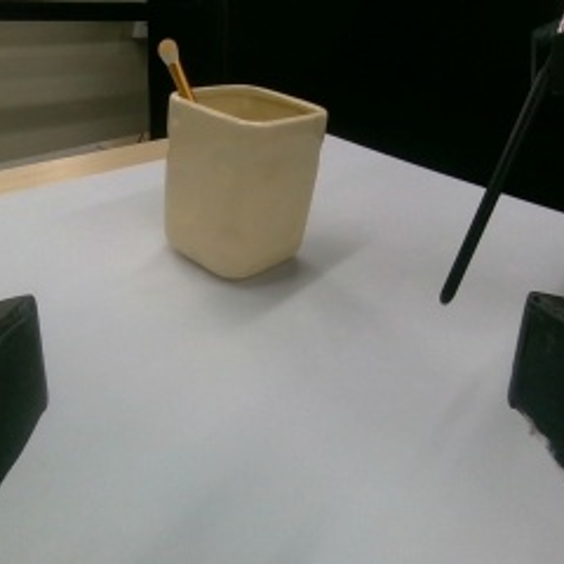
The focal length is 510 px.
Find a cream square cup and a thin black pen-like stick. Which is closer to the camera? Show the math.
Cream square cup: pixel (245, 135), depth ≈ 28.9 cm
Thin black pen-like stick: pixel (539, 88), depth ≈ 20.1 cm
Compare the depths: 20.1 < 28.9
Answer: thin black pen-like stick
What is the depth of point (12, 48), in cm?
141.6
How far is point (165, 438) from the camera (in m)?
0.231
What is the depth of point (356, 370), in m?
0.285
